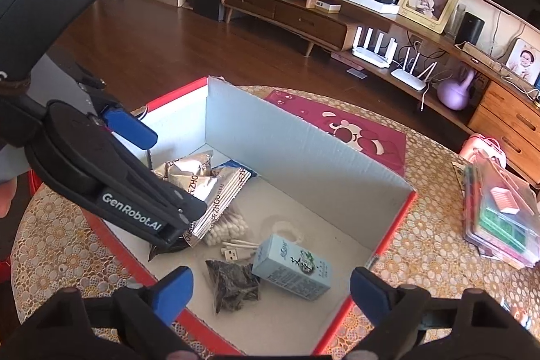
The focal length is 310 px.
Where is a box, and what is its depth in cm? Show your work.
Location: (283, 263)
Endpoints: (257, 251), (329, 284)
Span in the image = √((329 - 257)² + (284 - 251)²) = 79 px
Real span ≈ 7.1 cm
Distance = focal length × real span / span in the image = 310 × 7.1 / 79 = 27.9 cm
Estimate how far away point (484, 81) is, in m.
1.165
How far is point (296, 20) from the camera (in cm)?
167.4
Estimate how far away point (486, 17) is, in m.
1.136
